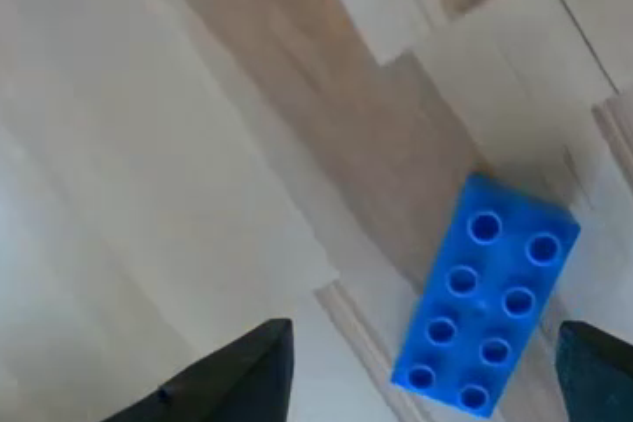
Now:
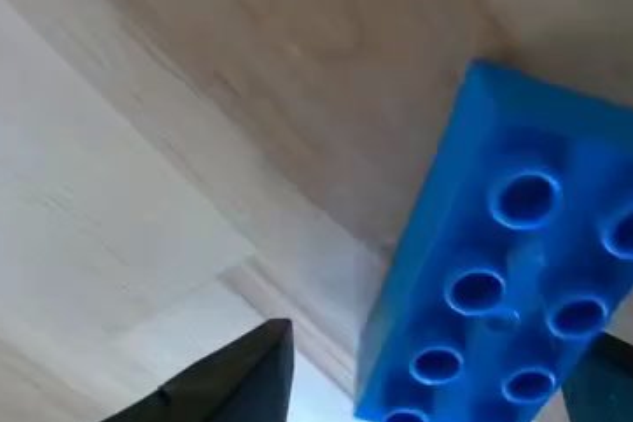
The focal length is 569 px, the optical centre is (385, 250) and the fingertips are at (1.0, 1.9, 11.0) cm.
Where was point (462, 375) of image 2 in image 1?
[456, 343]
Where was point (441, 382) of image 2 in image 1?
[443, 345]
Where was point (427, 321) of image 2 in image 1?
[436, 304]
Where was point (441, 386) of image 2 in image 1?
[443, 349]
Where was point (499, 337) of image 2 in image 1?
[476, 317]
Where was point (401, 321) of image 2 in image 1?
[420, 306]
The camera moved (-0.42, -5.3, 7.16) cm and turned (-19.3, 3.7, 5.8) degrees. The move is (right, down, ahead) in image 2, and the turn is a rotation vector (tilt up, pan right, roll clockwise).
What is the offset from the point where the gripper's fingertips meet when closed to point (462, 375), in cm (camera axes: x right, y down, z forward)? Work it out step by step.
Same point in image 1: (456, 343)
Lens distortion: small
With the camera's turn undone = (456, 343) rotated by (19.3, -3.7, -5.8) degrees = (418, 144)
Shift in y = 144 - 375 = -231 px
Pixels from centre = 144 - 250 = -106 px
Depth = (focal length * move down - pixels from centre * move ahead) / shift = (569 * (-5.3) - (-106) * 7.16) / (-231) = (-3015.7 - (-758.96)) / (-231) = -2256.74 / (-231) = 9.8 cm
Right of the camera = (x - centre x) * depth / focal length = (462 - 385) * 9.8 / 569 = 1.3 cm
Down from the camera = (y - centre y) * depth / focal length = (375 - 250) * 9.8 / 569 = 2.2 cm
Offset = (right, down, depth) - fingertips = (1.3, 2.2, 9.8) - (1.0, 1.9, 11.0) = (0.3, 0.3, -1.2) cm
Between the fingers? yes
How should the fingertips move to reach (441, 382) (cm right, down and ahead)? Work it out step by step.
Same point in image 1: (443, 345)
Lens distortion: small
With the camera's turn undone = (443, 345) rotated by (19.3, -3.7, -5.8) degrees = (405, 147)
Shift in y = 147 - 382 = -235 px
Pixels from centre = 147 - 250 = -103 px
Depth = (focal length * move down - pixels from centre * move ahead) / shift = (569 * (-5.3) - (-103) * 7.16) / (-235) = (-3015.7 - (-737.48)) / (-235) = -2278.22 / (-235) = 9.7 cm
Right of the camera = (x - centre x) * depth / focal length = (441 - 385) * 9.7 / 569 = 1.0 cm
Down from the camera = (y - centre y) * depth / focal length = (382 - 250) * 9.7 / 569 = 2.3 cm
Offset = (right, down, depth) - fingertips = (1.0, 2.3, 9.7) - (1.0, 1.9, 11.0) = (0.0, 0.4, -1.3) cm
Between the fingers? yes
